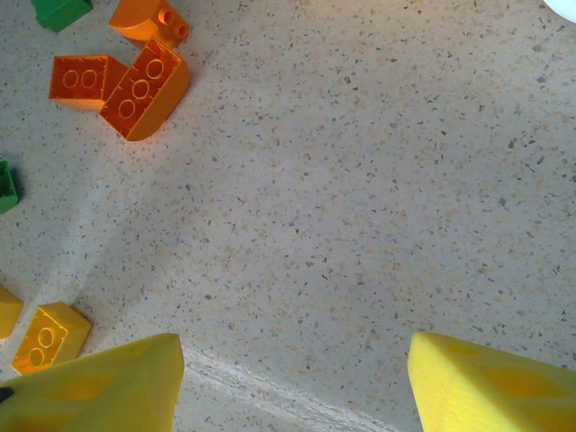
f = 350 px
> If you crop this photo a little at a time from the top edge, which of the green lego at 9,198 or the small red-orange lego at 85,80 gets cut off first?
the small red-orange lego
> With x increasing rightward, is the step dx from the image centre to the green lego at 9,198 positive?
no
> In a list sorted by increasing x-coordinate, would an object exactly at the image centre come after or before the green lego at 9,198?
after
